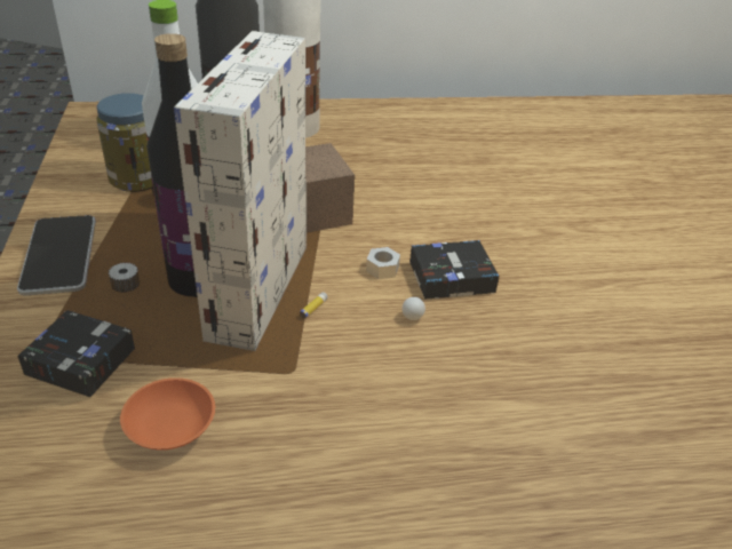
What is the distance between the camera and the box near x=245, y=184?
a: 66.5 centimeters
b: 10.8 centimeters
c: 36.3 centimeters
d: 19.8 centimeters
a

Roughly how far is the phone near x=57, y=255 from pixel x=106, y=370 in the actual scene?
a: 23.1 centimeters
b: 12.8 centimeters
a

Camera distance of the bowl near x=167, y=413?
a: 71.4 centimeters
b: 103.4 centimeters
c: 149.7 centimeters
a

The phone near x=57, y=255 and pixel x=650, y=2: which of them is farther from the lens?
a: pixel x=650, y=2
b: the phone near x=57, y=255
a

